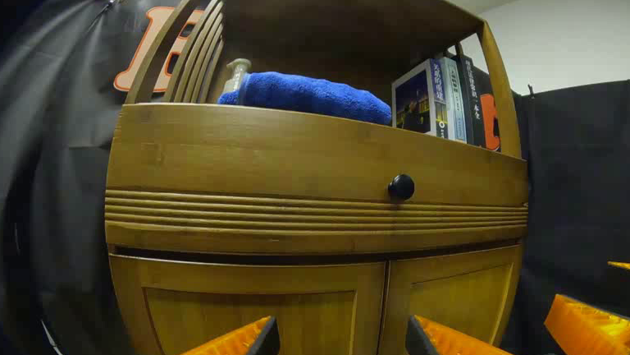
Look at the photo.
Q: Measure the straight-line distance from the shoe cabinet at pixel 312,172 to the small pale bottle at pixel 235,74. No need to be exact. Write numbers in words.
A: three hundred forty-three millimetres
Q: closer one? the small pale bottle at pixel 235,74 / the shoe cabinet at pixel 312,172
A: the shoe cabinet
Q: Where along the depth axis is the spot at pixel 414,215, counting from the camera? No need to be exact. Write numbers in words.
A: two hundred fifty-two millimetres
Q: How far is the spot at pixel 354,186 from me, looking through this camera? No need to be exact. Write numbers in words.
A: two hundred forty-one millimetres
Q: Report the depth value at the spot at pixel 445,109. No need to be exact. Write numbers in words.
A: four hundred thirty-six millimetres
